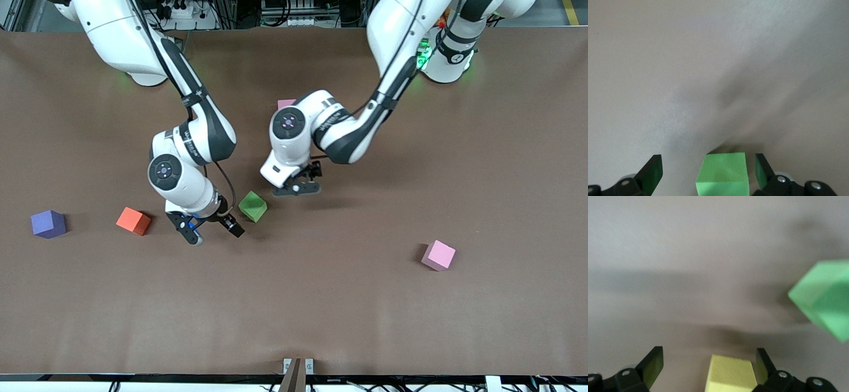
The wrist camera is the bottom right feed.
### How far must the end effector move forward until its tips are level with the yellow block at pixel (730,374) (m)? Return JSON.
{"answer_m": 0.024}

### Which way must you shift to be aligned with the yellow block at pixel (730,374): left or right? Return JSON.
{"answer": "right"}

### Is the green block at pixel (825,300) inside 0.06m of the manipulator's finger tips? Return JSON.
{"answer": false}

